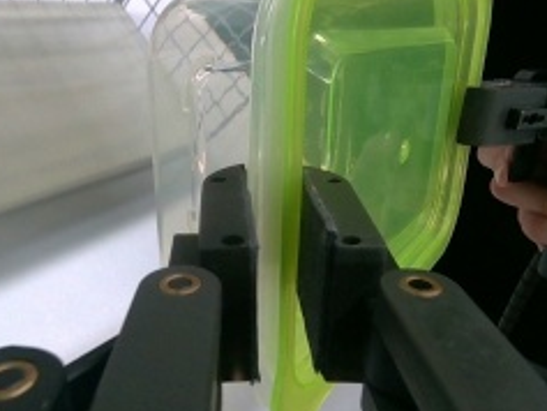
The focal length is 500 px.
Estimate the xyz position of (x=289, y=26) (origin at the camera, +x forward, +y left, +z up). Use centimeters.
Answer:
(9.9, -0.3, 3.5)

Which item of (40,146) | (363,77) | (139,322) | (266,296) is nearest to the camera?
(139,322)

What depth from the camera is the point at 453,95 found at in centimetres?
22.7

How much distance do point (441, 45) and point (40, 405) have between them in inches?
7.90

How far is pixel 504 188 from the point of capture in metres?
0.289

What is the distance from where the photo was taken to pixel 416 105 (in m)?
0.207

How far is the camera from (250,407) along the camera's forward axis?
1.129ft

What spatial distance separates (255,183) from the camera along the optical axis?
0.108 meters

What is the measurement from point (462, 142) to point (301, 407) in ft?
0.515

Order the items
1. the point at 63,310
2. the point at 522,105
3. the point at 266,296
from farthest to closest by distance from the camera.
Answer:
the point at 63,310
the point at 522,105
the point at 266,296

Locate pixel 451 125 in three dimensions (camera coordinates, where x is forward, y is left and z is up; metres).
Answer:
(0.228, -0.078, 0.035)

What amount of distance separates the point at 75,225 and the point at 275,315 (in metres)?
0.246

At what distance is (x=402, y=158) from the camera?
0.691 ft

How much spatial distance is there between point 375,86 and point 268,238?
0.104m

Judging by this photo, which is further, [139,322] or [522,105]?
[522,105]

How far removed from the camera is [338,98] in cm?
18.3

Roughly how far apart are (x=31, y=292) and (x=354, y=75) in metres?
0.215

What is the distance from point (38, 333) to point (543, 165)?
0.292 metres

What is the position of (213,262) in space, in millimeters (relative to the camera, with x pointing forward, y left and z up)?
(81, 10, -9)

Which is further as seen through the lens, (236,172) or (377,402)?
(236,172)

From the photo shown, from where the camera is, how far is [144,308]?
68 millimetres

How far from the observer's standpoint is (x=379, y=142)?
0.200 meters

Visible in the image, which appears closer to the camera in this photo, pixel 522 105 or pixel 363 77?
pixel 363 77
